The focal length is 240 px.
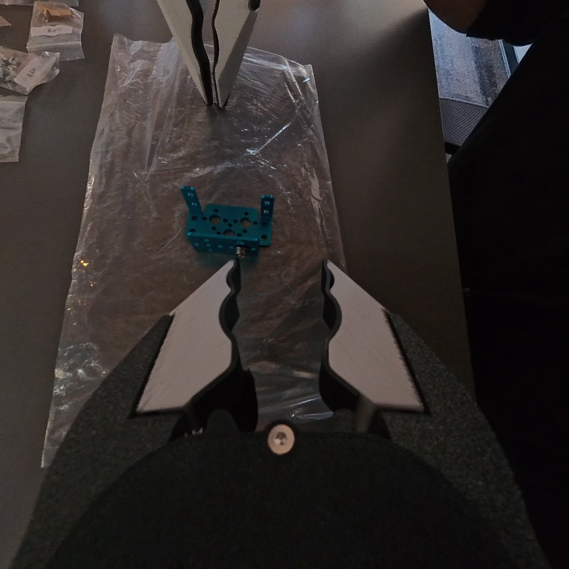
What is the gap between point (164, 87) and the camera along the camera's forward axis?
0.197 metres

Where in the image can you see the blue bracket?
(226, 226)

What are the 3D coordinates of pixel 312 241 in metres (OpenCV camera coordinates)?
(0.021, -0.031, 0.175)

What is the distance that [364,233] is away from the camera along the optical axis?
183 millimetres

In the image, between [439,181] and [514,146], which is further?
[439,181]

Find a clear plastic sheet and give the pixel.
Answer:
(147,191)

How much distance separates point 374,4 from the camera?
10.67 inches

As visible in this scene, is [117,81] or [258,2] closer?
[258,2]

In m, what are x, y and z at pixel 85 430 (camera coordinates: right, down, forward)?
(-0.047, 0.035, 0.056)

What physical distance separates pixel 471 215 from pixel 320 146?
0.135 m

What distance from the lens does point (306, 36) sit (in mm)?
239

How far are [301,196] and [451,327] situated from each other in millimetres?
146

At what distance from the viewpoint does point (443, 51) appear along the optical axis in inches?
58.72

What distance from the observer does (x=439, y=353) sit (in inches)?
6.43

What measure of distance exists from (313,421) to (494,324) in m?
0.136

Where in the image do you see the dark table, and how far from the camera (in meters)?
(385, 154), 0.208 meters

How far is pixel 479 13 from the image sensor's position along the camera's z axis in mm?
248

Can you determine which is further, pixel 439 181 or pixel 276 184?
pixel 439 181

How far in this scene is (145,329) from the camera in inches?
5.64

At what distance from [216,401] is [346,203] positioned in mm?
169
